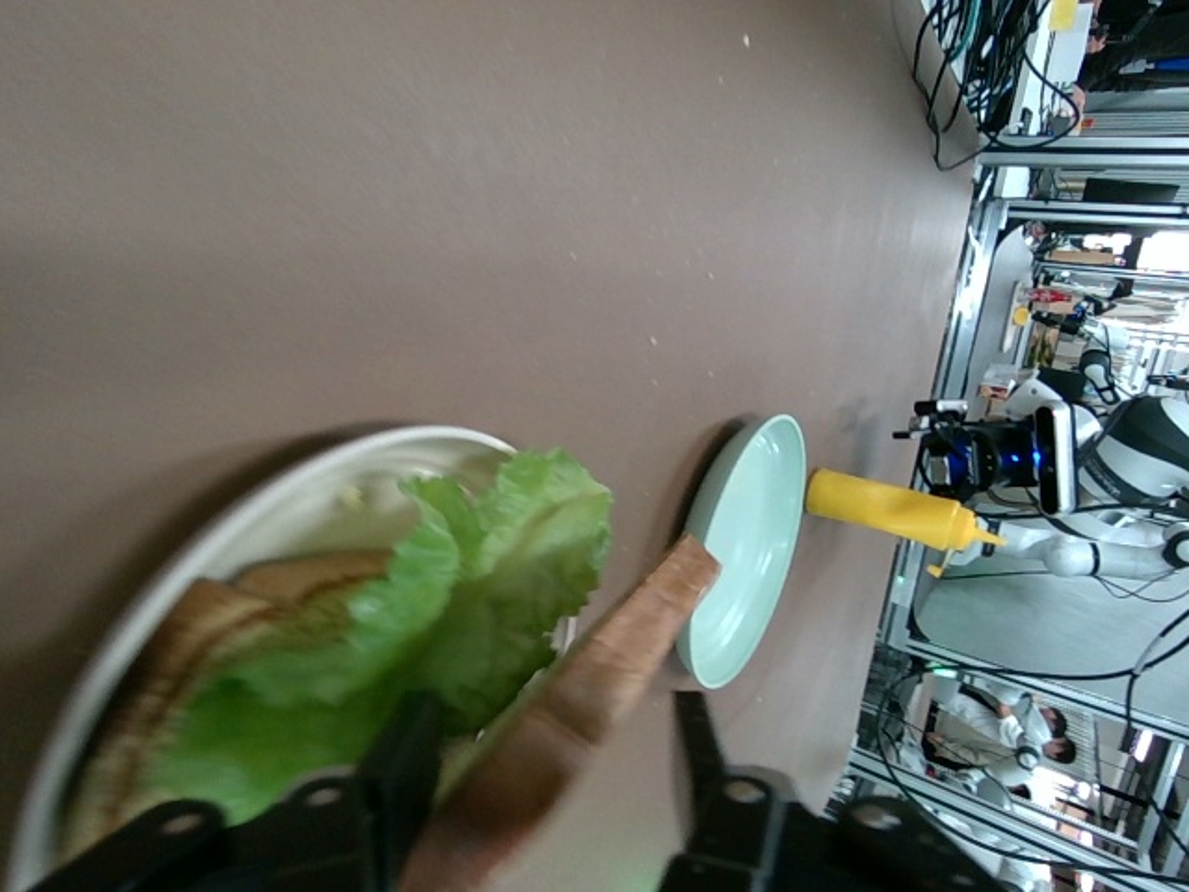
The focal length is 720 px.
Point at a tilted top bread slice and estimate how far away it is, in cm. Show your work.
Position in the image: (614, 671)
Edges: (527, 699), (596, 753)
Span in pixels = √((596 − 527)² + (753 − 699)²) = 88 px
True span ≈ 1.7 cm
Distance = focal length × true span ÷ span in pixels = 720 × 1.7 ÷ 88 = 13.9 cm
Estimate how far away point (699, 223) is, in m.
0.394
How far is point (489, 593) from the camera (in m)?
0.183
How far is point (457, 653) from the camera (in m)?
0.180
